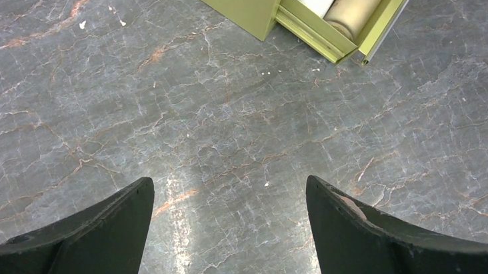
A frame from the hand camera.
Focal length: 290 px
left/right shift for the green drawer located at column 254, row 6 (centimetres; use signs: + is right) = +2.6
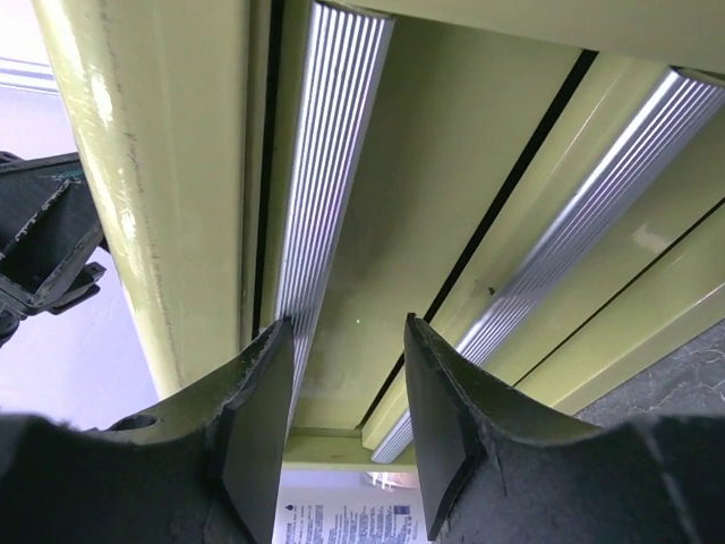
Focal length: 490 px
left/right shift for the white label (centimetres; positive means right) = -1.9
